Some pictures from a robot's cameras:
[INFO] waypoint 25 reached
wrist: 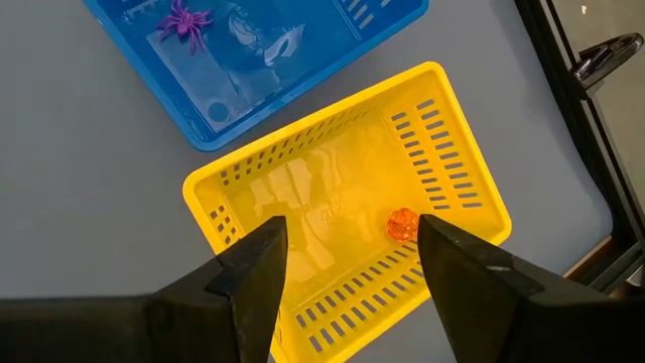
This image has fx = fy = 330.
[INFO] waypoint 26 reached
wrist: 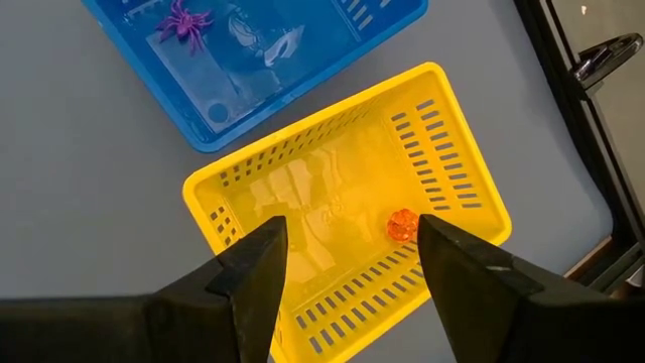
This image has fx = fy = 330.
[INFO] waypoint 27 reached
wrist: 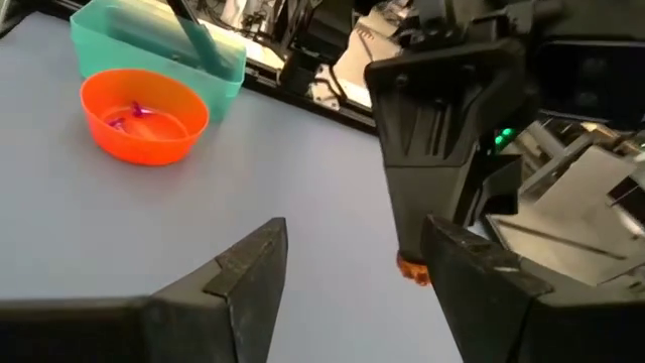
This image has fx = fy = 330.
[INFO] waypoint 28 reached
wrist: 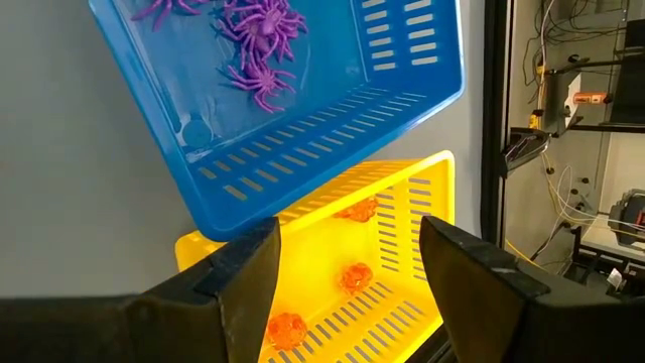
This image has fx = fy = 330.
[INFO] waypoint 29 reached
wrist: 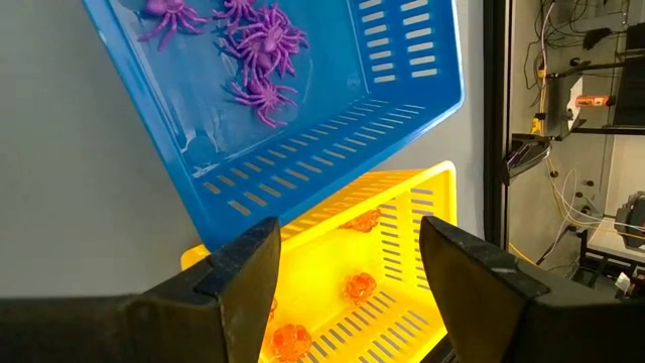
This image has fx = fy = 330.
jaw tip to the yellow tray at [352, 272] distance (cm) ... 12
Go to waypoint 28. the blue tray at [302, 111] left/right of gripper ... left
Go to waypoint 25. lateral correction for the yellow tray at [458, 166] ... right
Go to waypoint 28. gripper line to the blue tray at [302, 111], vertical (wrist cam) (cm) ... up 3
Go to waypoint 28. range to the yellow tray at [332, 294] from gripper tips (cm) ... 12
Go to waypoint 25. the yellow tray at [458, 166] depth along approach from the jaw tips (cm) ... 10
